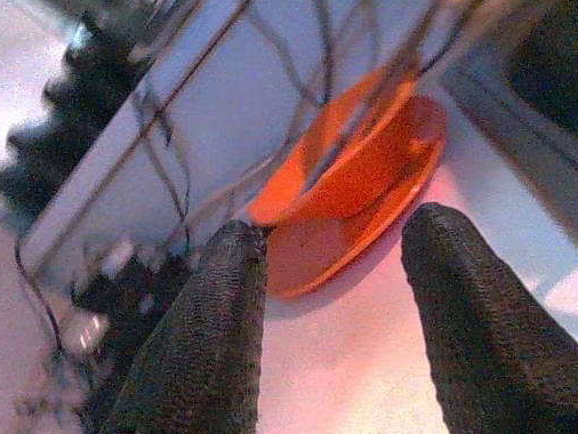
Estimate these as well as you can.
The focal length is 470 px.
<question>I need to know: is the orange bowl at (345, 169) nearer the camera than pixel (150, 258) is?</question>
<answer>yes</answer>
<question>I need to know: is pixel (543, 279) nearer the camera than pixel (402, 80) is?</question>
<answer>yes</answer>
<question>I need to know: is pixel (130, 102) nearer the camera than pixel (433, 194) is?</question>
<answer>no</answer>
<question>I need to know: is pixel (382, 131) nearer the camera than pixel (109, 336) is?</question>
<answer>yes</answer>
